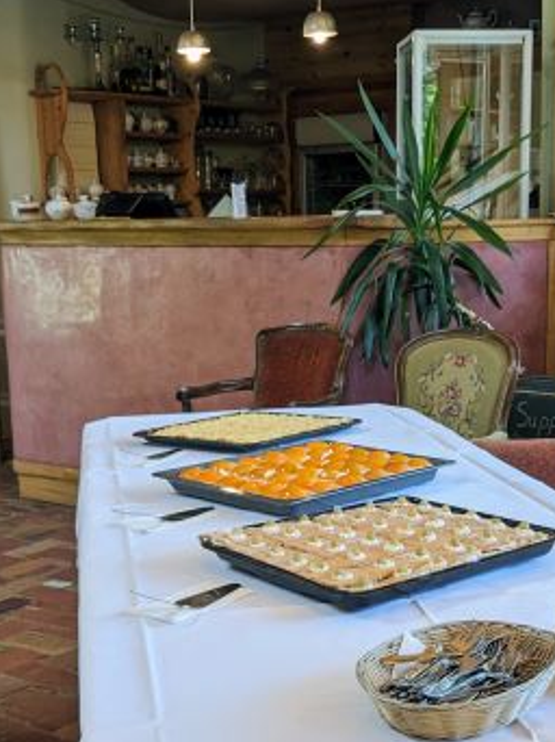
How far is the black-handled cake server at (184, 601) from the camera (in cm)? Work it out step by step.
Endpoints: (138, 605), (241, 587)
Physical span ≈ 14.9 cm
Apparent span = √((241 − 138)² + (605 − 587)²) = 105 px
Focal length ≈ 1150 px
Depth = focal length × physical span / apparent span = 1150 × 14.9 / 105 = 163.2 cm
